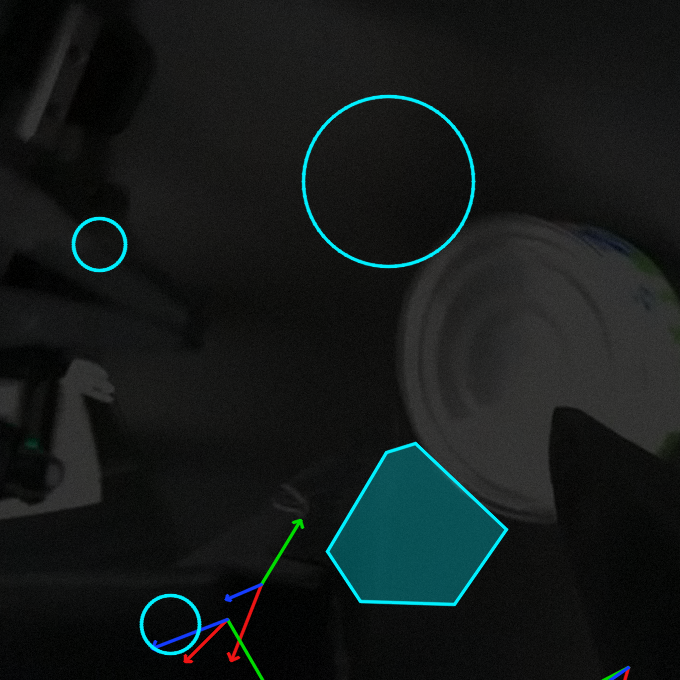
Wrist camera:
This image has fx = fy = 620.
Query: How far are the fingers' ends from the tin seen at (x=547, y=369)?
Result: roughly 6.6 centimetres
